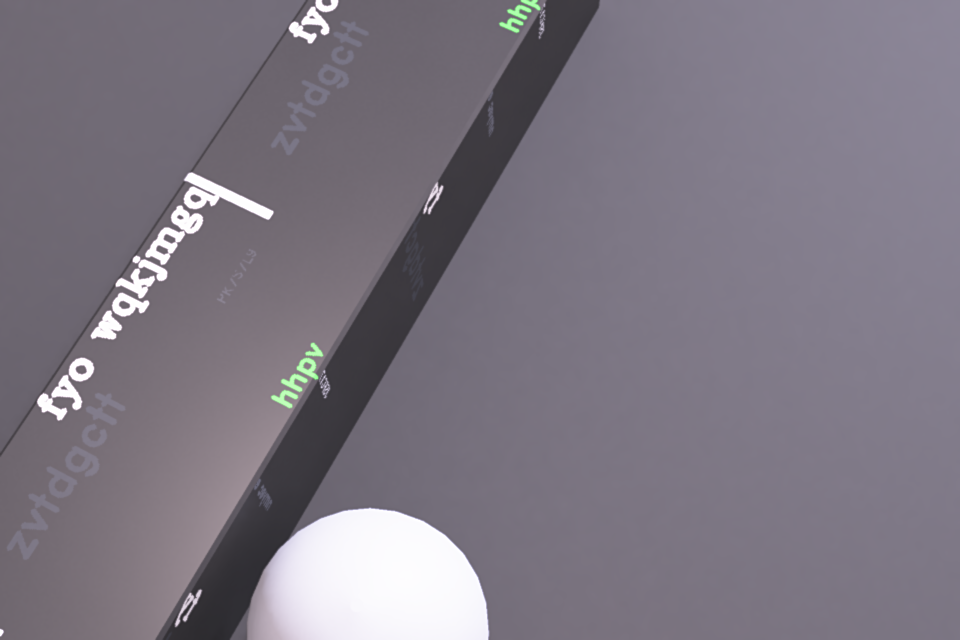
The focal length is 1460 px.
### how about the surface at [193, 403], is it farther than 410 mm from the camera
no

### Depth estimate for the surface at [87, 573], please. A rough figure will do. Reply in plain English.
Along the camera's viewing axis, the surface at [87, 573] is 244 mm out.

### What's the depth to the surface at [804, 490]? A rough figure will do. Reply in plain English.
The surface at [804, 490] sits 291 mm from the camera.

